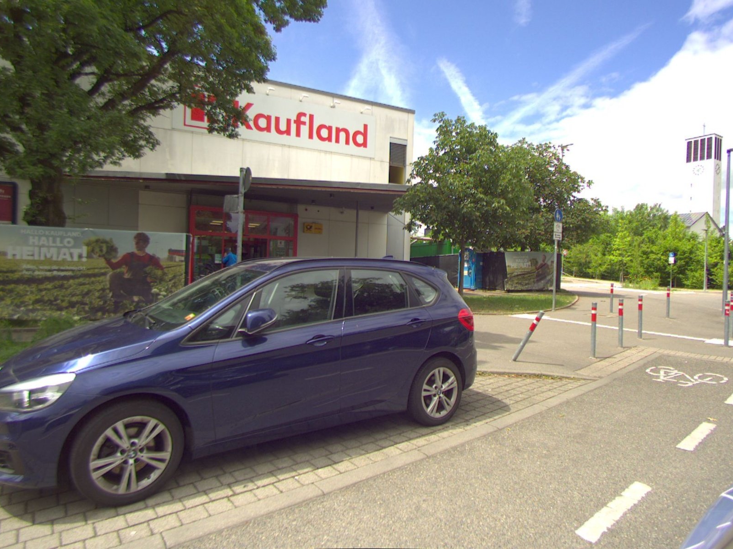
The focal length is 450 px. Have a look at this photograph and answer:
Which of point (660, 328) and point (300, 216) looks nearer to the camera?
point (660, 328)

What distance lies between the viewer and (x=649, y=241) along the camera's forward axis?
45.2 metres

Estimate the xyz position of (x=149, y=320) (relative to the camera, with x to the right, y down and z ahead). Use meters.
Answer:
(-1.66, 0.33, 3.49)

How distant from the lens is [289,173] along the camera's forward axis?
79.0 feet

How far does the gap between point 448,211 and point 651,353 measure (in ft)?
29.7

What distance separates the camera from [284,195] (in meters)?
22.0

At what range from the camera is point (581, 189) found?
23.8 meters

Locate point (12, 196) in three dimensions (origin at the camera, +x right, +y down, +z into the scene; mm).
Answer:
(-14824, -3147, 19129)

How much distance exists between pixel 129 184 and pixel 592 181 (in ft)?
75.3

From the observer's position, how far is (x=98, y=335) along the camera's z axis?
3.19 metres

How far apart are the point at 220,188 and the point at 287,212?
3.25m

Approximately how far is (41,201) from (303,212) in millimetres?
12573

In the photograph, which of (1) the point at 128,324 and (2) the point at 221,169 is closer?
(1) the point at 128,324

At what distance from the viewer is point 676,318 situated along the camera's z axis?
13083 mm

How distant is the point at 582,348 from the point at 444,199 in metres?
7.77

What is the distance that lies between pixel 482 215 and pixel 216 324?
45.5 feet

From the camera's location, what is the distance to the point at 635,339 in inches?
377

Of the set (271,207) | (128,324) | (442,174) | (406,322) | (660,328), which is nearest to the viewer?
(128,324)

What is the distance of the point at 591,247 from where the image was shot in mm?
53191

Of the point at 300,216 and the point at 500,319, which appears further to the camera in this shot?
the point at 300,216

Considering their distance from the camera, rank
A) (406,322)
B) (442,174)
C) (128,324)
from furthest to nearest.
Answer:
(442,174), (406,322), (128,324)

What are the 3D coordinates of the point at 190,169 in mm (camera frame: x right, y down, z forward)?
(-8508, -4886, 22065)

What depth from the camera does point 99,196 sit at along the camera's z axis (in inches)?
809
